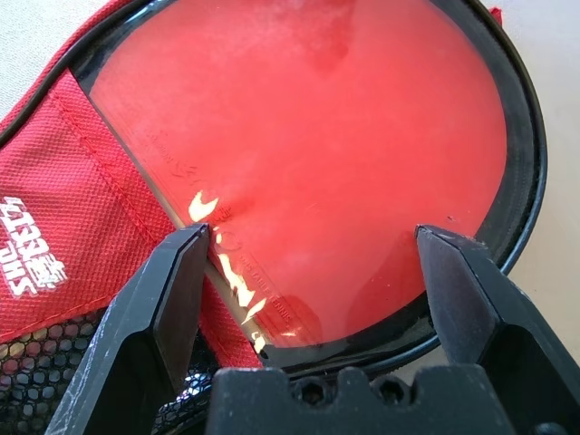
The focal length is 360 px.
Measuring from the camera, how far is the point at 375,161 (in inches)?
5.14

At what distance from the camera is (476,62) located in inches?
5.70

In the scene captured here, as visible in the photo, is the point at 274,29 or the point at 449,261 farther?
the point at 274,29

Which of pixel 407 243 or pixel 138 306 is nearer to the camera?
pixel 138 306

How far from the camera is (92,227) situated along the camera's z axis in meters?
0.107

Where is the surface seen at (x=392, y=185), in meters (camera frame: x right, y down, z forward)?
(0.039, -0.011, 0.129)

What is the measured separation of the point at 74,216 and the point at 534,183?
15.9 centimetres

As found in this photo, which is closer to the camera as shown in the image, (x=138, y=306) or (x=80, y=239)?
(x=138, y=306)

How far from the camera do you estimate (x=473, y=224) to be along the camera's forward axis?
0.127 m

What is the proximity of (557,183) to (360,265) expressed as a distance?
0.089 m

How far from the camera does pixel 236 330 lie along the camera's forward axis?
11.0 centimetres

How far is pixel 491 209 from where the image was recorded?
5.07 inches

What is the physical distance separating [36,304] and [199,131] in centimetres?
7.4

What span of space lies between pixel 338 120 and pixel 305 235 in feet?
0.149

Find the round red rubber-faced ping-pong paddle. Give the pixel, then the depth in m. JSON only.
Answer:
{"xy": [299, 163], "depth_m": 0.129}

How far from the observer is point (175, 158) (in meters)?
0.126

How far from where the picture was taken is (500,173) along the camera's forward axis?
0.133 metres

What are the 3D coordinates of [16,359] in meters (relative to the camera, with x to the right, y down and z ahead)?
(-0.075, 0.040, 0.098)
